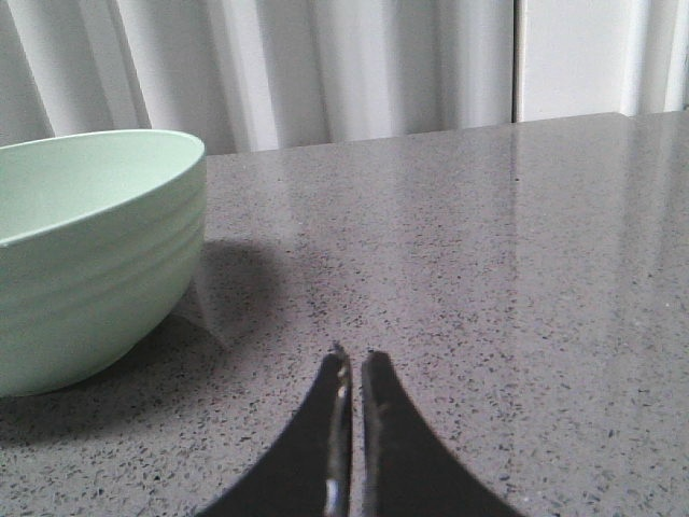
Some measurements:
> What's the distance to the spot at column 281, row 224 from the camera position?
16.8 in
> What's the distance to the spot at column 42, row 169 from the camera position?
13.6 in
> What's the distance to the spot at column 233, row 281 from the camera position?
13.7 in
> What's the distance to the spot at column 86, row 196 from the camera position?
13.9 in
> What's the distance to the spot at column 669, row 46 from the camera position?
23.1 in
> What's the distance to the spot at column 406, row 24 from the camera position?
23.8 in
